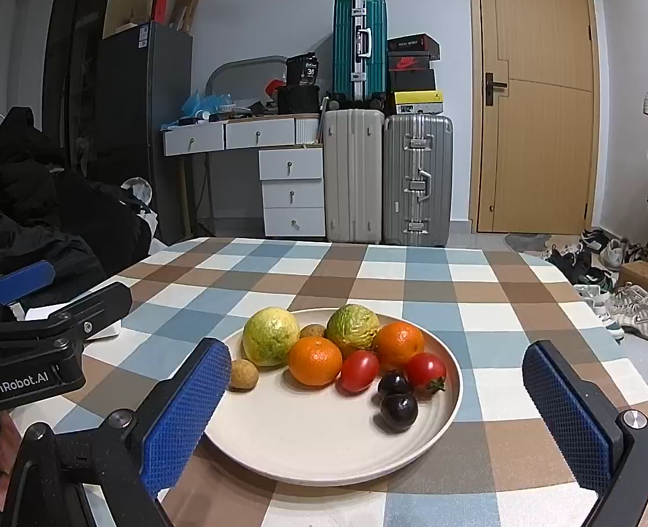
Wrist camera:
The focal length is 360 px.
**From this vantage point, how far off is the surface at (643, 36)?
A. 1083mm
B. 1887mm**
A.

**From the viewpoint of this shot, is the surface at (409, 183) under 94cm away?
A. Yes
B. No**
B.

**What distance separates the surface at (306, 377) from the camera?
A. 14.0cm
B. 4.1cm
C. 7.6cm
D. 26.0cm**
D.

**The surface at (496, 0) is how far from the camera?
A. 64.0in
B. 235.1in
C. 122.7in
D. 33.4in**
A.

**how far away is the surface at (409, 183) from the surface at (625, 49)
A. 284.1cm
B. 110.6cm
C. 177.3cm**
C.

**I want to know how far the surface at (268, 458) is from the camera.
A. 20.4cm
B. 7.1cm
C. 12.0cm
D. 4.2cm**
A.

